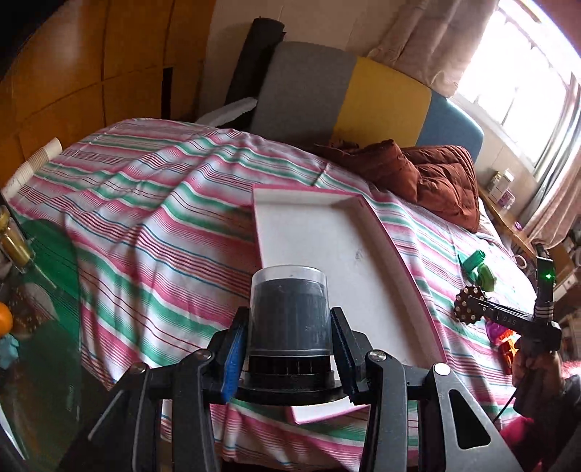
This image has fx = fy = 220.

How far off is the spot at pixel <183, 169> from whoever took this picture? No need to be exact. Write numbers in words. three hundred fifty-nine millimetres
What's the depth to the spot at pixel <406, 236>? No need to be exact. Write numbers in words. three hundred sixty millimetres
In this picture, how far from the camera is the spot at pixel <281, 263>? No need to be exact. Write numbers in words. two hundred sixty-five millimetres
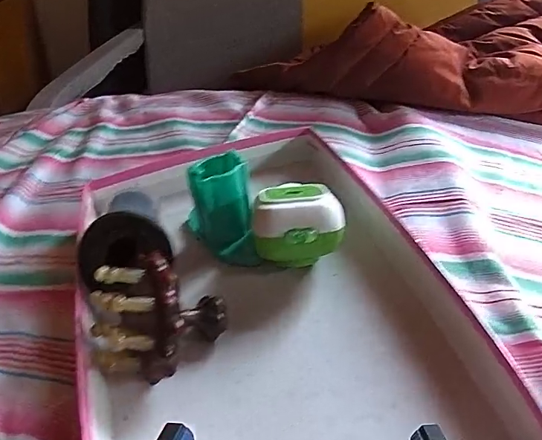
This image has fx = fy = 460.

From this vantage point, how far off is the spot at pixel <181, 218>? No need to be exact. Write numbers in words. three hundred thirty-four millimetres
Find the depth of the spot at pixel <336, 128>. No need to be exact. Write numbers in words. four hundred forty-two millimetres
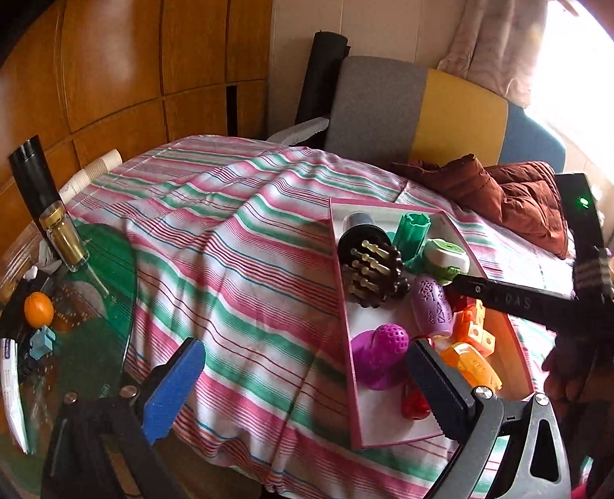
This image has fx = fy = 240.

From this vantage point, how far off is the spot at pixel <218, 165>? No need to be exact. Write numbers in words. four hundred ninety-seven millimetres
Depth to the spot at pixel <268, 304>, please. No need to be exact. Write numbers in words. two hundred thirty-three millimetres
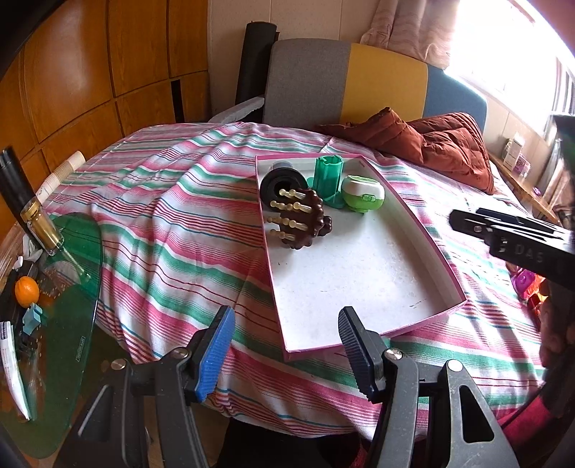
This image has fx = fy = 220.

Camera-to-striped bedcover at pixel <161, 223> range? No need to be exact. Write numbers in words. two hundred fifty-three millimetres
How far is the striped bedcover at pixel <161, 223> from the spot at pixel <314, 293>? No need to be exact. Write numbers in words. two hundred nine millimetres
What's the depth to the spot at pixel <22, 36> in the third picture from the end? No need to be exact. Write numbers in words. one thousand two hundred eleven millimetres
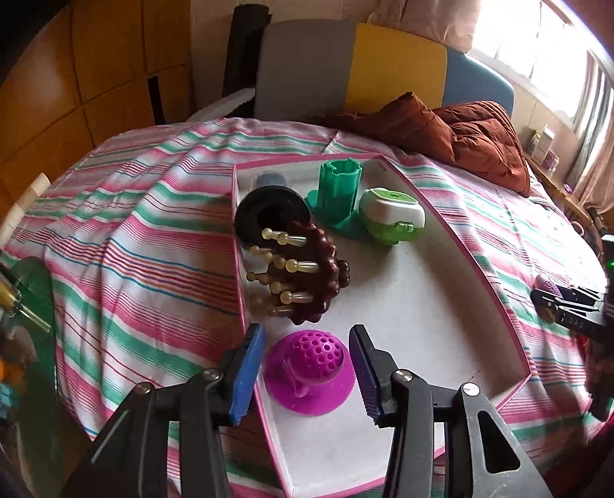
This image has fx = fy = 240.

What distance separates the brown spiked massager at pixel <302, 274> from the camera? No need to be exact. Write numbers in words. one hundred thirty millimetres
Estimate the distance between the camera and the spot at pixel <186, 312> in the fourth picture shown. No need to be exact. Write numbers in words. one hundred eighty-one millimetres
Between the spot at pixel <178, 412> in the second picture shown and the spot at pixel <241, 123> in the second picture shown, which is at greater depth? the spot at pixel <241, 123> in the second picture shown
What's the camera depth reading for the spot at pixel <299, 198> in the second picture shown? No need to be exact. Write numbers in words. two hundred fifty-two millimetres
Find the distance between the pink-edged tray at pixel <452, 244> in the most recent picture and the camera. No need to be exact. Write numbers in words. one hundred eighty-nine millimetres
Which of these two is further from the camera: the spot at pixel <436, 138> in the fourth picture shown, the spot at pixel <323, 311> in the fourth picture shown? the spot at pixel <436, 138> in the fourth picture shown
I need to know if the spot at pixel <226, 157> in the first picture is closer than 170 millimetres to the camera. no
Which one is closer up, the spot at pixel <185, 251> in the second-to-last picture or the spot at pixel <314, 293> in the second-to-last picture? the spot at pixel <314, 293> in the second-to-last picture
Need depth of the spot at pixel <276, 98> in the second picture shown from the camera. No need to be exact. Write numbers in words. five hundred eight millimetres
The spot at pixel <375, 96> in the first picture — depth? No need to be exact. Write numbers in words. seven hundred forty-two millimetres
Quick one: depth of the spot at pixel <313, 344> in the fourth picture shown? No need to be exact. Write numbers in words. one hundred seventy-one millimetres
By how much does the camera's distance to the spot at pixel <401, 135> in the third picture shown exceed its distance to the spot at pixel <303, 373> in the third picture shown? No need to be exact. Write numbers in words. seven hundred five millimetres
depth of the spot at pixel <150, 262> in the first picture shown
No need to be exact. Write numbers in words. two hundred twenty-one millimetres
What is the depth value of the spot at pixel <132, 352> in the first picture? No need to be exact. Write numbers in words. one hundred fifty-six millimetres
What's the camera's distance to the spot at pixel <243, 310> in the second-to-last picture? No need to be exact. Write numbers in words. one hundred eighty-six millimetres
